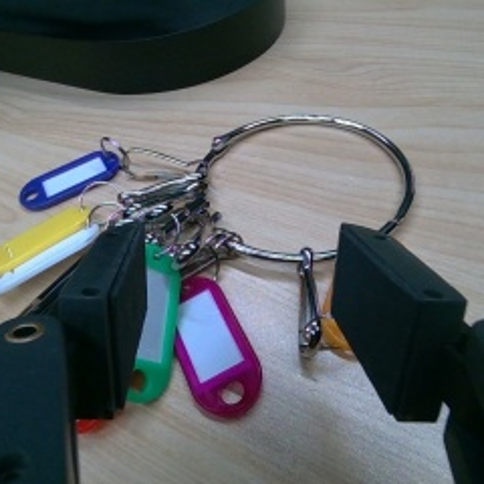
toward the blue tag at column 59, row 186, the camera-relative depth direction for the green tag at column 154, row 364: farther
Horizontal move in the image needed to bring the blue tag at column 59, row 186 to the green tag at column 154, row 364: right.
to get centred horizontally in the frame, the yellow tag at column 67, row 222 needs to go right.
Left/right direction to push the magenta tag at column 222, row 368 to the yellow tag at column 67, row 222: left.
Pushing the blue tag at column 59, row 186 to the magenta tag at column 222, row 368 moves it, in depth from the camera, closer
